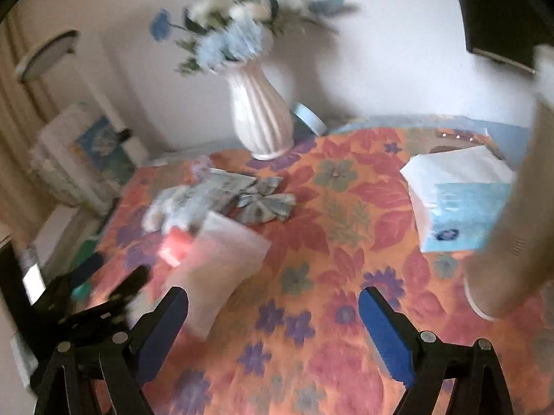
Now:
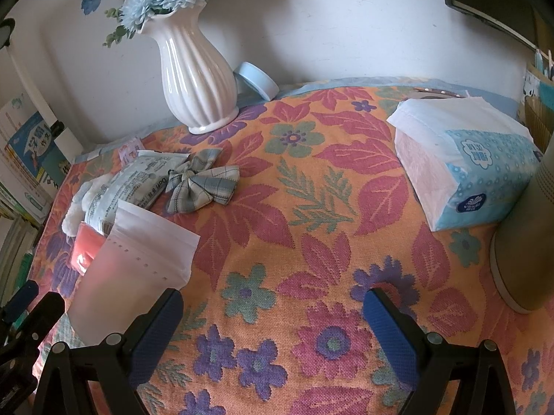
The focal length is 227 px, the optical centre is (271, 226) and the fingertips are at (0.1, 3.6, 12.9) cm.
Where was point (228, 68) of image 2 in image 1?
[286, 108]
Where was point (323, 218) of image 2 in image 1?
[349, 237]
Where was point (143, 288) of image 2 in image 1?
[230, 272]
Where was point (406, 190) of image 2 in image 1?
[410, 221]
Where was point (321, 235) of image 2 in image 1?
[346, 248]
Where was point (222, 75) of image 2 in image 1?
[282, 114]
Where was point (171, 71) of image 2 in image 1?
[239, 107]
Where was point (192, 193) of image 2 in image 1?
[261, 211]
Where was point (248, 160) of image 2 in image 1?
[302, 189]
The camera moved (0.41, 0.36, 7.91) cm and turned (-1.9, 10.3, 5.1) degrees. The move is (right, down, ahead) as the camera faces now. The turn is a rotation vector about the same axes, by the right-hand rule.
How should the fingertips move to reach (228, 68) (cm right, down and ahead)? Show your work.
Same point in image 1: (286, 108)
Lens distortion: too large to triangulate
Estimated depth ~ 21.7 cm
Right of the camera ~ -5.2 cm
Down from the camera ~ -18.7 cm
From the fingertips = (right, down, depth) - fingertips = (-5.2, -18.7, 21.7) - (0.1, 3.6, 12.9) = (-5.3, -22.3, 8.8) cm
Between the fingers? no
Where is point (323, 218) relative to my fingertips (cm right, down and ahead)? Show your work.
Same point in image 1: (349, 237)
Lens distortion: too large to triangulate
Estimated depth ~ 14.6 cm
Right of the camera = (x - centre x) * depth / focal length = (323 - 271) * 14.6 / 227 = 3.3 cm
Down from the camera = (y - centre y) * depth / focal length = (218 - 226) * 14.6 / 227 = -0.5 cm
From the fingertips = (right, down, depth) - fingertips = (3.3, -0.5, 14.6) - (0.1, 3.6, 12.9) = (3.2, -4.1, 1.7) cm
Between the fingers? no
